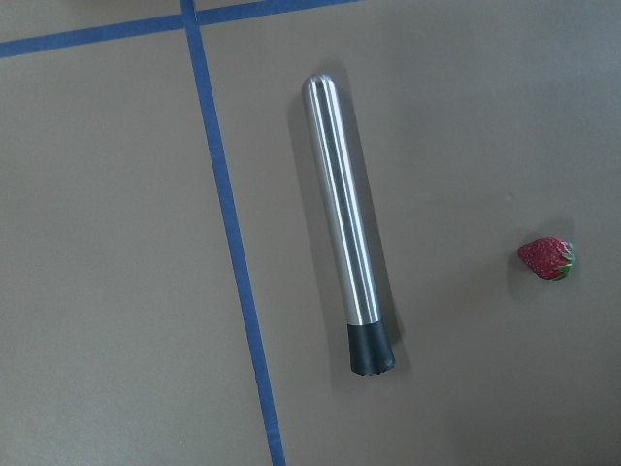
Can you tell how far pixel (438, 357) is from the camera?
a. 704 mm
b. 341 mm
b.

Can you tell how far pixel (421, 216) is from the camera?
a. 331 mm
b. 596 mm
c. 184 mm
a.

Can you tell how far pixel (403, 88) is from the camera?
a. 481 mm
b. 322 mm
b.

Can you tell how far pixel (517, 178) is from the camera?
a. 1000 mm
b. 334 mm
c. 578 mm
b.

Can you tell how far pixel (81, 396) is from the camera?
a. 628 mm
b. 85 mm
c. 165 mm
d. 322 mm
d.

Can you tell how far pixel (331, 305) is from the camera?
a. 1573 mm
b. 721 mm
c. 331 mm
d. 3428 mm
c.

